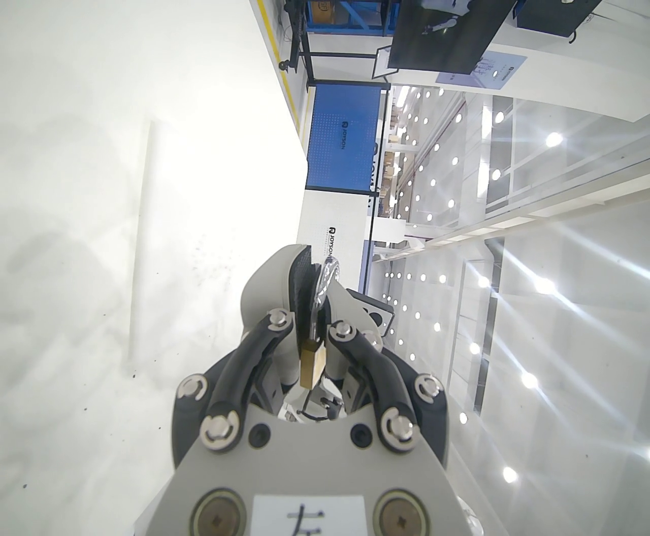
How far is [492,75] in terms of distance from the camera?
9.508ft

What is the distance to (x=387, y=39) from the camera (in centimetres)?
270.4

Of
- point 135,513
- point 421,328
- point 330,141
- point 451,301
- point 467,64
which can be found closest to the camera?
point 135,513

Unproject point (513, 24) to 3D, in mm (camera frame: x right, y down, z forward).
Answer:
(2218, -2748, 2374)

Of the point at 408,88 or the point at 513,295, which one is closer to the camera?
the point at 408,88

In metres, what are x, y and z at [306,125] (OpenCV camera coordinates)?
(-0.145, -2.184, 3.645)

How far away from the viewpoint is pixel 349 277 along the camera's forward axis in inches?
143.41

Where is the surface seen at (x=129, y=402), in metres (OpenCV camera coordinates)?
(-0.166, 0.118, 0.204)

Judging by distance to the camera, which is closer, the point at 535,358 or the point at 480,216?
the point at 535,358

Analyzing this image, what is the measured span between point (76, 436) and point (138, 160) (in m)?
0.20

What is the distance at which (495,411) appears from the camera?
4593 millimetres

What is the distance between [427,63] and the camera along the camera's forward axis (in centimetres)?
238.1

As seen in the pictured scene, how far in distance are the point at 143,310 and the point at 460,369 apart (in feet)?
21.26

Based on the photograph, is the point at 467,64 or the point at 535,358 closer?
the point at 467,64

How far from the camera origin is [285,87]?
264.4 centimetres

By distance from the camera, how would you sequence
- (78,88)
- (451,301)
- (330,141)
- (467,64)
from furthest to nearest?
1. (451,301)
2. (330,141)
3. (467,64)
4. (78,88)

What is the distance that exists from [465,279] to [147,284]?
6.06 metres

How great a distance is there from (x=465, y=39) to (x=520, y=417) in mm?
5782

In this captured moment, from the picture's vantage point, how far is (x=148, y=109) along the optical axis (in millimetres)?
171

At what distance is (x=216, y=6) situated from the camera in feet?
0.70

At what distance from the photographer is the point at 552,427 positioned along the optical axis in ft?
12.03

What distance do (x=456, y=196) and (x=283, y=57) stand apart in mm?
4460

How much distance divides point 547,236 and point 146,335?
5.62 m
